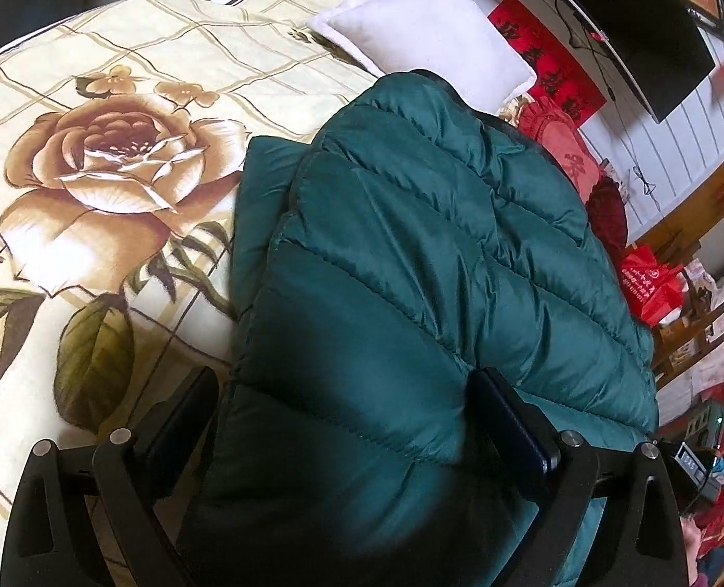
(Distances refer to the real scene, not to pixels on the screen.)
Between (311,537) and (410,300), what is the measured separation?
7.2 centimetres

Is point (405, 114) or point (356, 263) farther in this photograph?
point (405, 114)

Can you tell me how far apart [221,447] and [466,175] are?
0.132 m

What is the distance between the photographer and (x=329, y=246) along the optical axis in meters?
0.089

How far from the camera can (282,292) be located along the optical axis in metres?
0.078

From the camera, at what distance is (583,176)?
2.787 ft

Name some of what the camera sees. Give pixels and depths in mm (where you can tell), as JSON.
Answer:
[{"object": "white pillow", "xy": [432, 35], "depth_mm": 439}, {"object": "bed", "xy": [90, 103]}]

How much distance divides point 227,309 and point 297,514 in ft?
0.311

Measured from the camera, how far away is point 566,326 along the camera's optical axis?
112mm

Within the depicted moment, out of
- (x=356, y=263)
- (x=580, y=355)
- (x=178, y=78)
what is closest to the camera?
(x=356, y=263)

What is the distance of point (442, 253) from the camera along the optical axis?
0.102m

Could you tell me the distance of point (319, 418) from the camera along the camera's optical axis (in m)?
0.074

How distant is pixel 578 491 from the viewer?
0.156ft

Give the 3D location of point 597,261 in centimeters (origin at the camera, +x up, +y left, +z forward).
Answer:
(1.7, -13.3, 14.4)

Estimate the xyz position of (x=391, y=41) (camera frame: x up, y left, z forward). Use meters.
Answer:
(0.438, -0.059, 0.431)

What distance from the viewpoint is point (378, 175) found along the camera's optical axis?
108mm

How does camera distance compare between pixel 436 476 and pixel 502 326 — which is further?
pixel 502 326

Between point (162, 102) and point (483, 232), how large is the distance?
0.760ft
